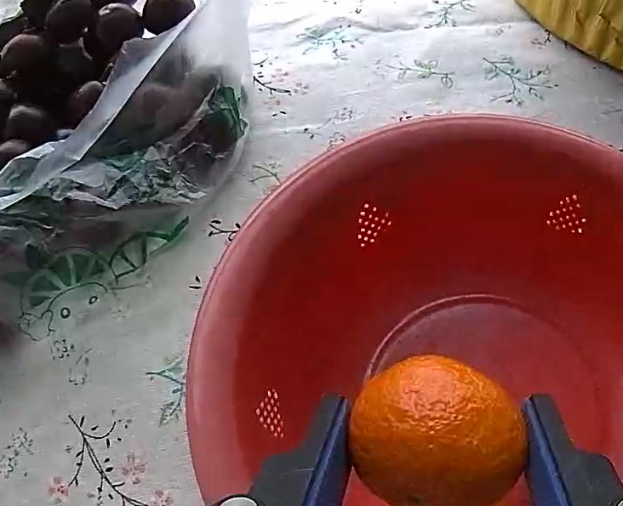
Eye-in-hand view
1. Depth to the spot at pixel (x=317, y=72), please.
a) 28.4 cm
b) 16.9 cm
a
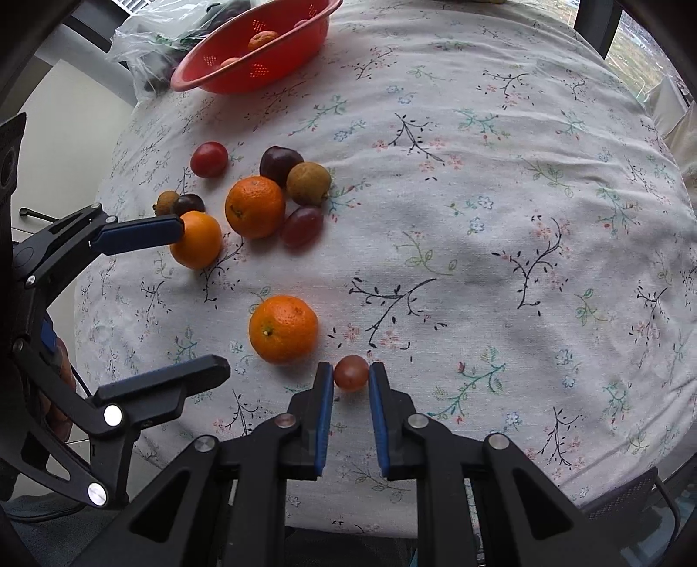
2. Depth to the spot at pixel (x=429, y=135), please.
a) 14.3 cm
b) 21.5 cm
a
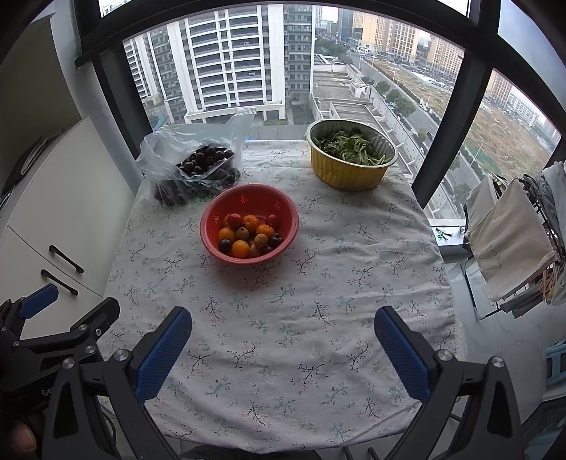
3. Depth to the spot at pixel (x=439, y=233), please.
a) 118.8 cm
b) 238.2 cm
a
